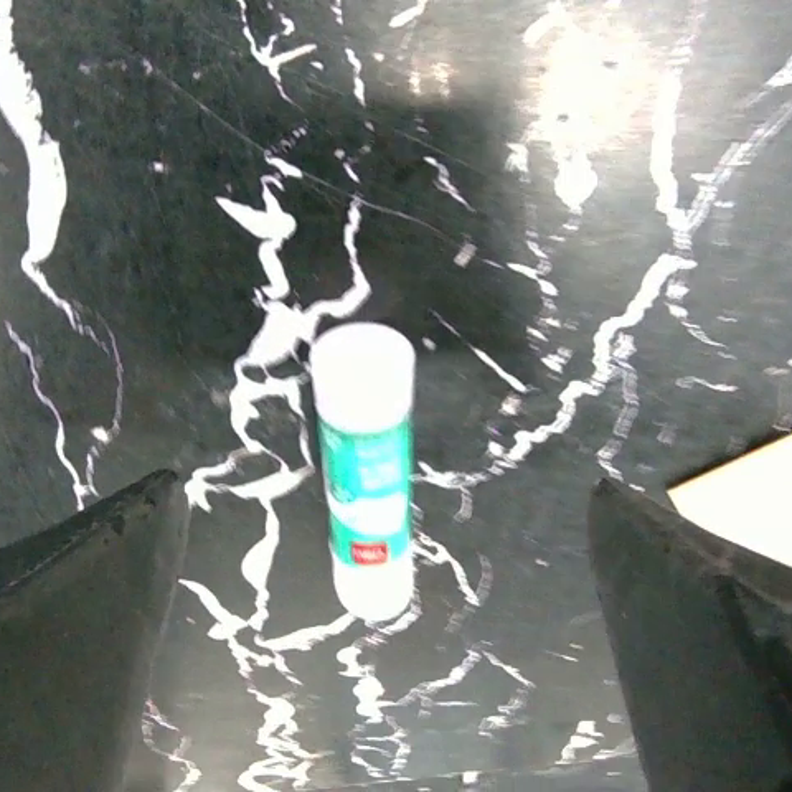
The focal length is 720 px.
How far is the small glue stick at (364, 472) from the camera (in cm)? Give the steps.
True span ≈ 1.8 cm
Opposite edges: (324, 472), (410, 472)
Span in the image = 410 − 324 = 86 px
Depth = focal length × true span ÷ span in the image = 720 × 1.8 ÷ 86 = 15.1 cm
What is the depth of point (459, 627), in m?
0.23
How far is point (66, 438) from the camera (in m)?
0.16
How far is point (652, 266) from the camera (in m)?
0.14
